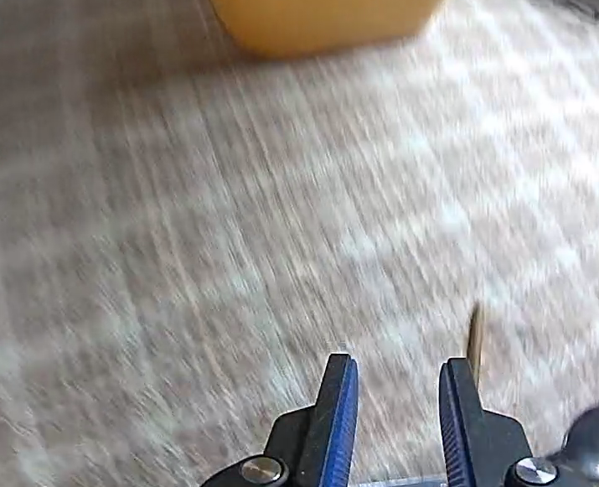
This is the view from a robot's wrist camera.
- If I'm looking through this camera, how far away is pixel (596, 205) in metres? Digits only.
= 0.236
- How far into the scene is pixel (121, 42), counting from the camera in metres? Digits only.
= 0.229
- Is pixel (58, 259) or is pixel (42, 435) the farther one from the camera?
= pixel (58, 259)
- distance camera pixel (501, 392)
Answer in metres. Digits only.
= 0.186
